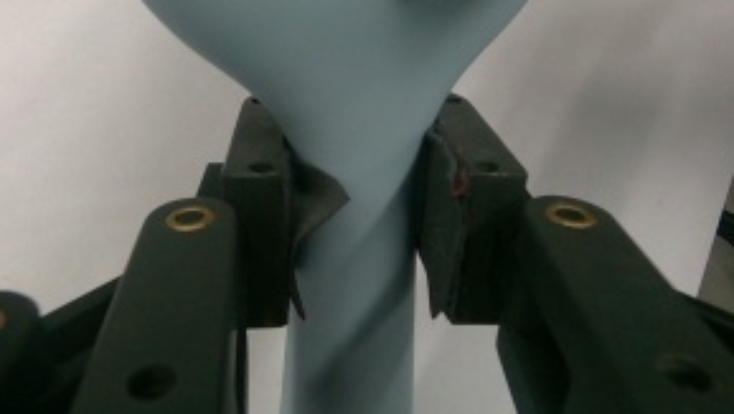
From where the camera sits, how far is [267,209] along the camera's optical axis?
0.270 ft

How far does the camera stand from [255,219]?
0.083 m

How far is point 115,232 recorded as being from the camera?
0.175m

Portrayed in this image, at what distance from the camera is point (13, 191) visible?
0.573 ft

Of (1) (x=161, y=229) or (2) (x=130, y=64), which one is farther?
(2) (x=130, y=64)

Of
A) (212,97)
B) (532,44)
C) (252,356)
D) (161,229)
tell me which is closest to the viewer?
(161,229)

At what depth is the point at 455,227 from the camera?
0.282ft

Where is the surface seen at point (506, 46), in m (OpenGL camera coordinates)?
(0.053, 0.061, -0.211)

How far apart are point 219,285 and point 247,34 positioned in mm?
37

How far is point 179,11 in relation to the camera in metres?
0.076

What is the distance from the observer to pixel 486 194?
3.25 inches

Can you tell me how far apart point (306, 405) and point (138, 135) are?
0.125 metres

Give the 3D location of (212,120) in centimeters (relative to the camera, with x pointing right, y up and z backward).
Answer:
(-5.5, 3.1, -19.0)

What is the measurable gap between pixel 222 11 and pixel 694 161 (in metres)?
0.188

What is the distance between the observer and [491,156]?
8.9 centimetres

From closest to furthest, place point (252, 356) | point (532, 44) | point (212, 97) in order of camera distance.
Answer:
point (252, 356)
point (212, 97)
point (532, 44)

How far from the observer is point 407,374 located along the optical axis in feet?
0.346

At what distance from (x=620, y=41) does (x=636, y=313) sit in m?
0.184

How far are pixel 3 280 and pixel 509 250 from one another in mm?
159

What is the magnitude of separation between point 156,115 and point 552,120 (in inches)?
5.59

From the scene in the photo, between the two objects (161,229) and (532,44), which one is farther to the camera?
(532,44)

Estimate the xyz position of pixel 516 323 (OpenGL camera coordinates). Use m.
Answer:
(0.021, -0.017, -0.083)
